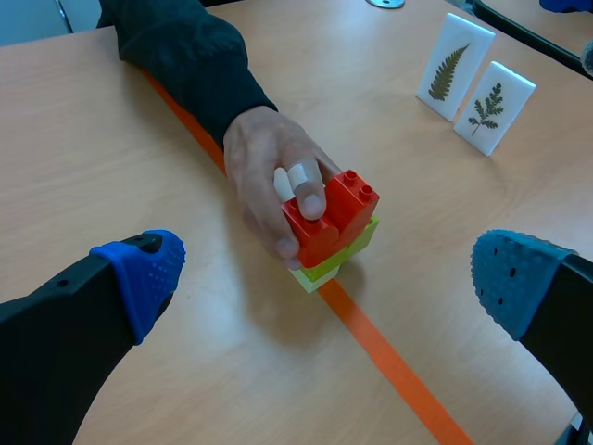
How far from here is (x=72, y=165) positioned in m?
0.352

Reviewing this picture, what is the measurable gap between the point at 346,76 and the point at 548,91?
0.286 m

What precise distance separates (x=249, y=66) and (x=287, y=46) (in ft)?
0.236

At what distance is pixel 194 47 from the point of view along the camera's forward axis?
0.330 metres

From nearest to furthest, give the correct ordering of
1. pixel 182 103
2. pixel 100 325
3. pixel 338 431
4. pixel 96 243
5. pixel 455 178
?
pixel 100 325 → pixel 338 431 → pixel 96 243 → pixel 182 103 → pixel 455 178

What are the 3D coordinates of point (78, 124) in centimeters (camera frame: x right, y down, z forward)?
(-23.5, -11.1, 38.4)

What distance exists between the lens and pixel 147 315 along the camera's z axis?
95mm

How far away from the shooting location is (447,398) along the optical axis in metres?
0.266

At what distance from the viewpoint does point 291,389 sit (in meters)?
0.259

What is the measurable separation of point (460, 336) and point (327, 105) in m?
0.294

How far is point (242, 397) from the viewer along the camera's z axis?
0.830 feet

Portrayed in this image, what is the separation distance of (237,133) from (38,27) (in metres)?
0.898

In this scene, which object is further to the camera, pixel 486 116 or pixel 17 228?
pixel 486 116

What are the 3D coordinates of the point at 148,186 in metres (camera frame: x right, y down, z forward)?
(-0.144, -0.041, 0.346)

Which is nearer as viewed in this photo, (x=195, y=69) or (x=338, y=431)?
(x=338, y=431)

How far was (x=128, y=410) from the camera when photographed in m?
0.242

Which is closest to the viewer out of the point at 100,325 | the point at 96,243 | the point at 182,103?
the point at 100,325

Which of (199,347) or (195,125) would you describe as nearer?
(199,347)

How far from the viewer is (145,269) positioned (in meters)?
0.092

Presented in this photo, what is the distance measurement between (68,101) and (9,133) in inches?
2.67

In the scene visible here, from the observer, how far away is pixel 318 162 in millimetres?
264

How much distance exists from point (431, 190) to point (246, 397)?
0.266 metres

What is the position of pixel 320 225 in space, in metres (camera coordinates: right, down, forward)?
(0.013, -0.002, 0.239)
